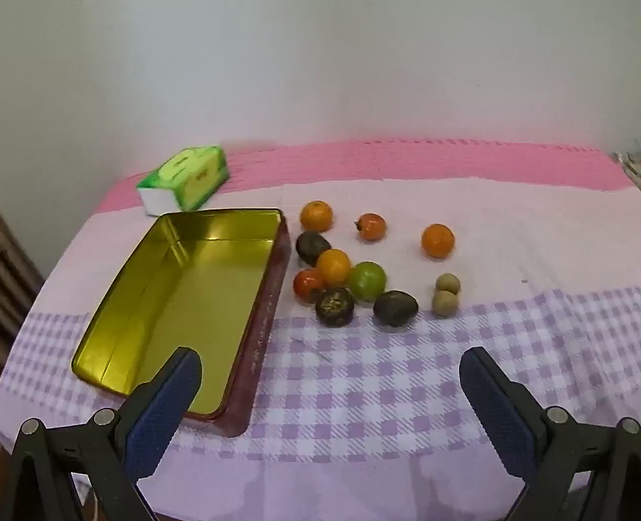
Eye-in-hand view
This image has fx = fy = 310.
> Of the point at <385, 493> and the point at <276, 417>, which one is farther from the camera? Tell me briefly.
the point at <276, 417>
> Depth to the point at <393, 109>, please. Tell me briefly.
0.521 meters from the camera.
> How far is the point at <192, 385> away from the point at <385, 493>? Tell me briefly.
It's about 0.171 meters.
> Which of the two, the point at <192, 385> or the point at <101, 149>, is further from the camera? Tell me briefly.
Probably the point at <101, 149>.
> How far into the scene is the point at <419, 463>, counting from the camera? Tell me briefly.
That's 0.183 meters.
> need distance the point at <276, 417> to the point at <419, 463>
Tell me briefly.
It comes to 0.117 meters.
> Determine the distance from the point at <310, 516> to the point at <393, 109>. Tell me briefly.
About 0.603 meters apart.
